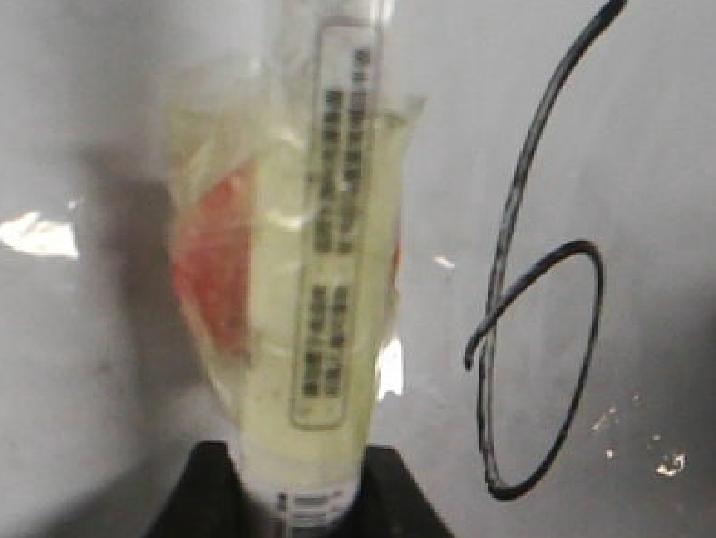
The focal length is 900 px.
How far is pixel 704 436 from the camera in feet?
0.669

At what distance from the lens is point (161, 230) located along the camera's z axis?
0.121 meters

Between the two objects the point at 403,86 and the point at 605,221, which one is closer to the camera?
the point at 403,86

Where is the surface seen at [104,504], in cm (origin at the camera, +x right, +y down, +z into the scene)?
(-3.5, 3.3, 12.4)

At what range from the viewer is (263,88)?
0.304 ft

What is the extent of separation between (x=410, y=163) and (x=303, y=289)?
0.057 metres

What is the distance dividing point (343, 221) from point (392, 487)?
3.2 centimetres

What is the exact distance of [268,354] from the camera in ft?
0.305

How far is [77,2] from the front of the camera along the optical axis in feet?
0.359

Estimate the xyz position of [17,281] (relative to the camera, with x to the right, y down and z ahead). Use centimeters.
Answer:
(-4.3, 0.2, 11.1)

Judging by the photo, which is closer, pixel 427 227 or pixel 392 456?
pixel 392 456

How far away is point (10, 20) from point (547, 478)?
0.125 meters

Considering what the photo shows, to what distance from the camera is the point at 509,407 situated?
0.165 m

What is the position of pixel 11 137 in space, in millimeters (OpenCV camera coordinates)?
(-42, -16, 108)

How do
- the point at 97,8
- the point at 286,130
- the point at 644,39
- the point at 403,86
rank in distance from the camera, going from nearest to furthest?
the point at 286,130 < the point at 97,8 < the point at 403,86 < the point at 644,39

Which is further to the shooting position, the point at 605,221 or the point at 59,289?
the point at 605,221

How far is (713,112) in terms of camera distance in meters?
0.183

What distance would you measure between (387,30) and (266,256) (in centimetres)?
5.7

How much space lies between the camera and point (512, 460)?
169mm

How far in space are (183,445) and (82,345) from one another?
22 millimetres

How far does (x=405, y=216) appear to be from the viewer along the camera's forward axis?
0.472 ft

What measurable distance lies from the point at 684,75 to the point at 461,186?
0.186 ft

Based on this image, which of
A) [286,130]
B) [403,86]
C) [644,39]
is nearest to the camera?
[286,130]
